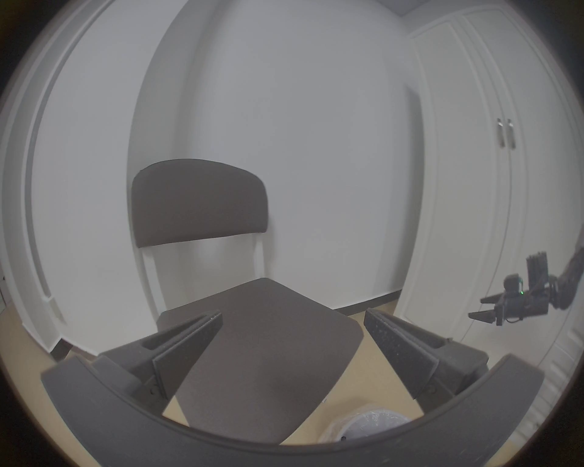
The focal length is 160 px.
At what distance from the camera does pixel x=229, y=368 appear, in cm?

Roughly 20.2 cm

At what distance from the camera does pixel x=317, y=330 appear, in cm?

Roughly 30.9 cm

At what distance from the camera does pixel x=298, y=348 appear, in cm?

Roughly 25.9 cm

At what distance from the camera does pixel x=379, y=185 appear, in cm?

Roughly 75.9 cm

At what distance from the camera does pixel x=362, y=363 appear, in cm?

Roughly 57.5 cm

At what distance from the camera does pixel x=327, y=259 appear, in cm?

Roughly 76.8 cm

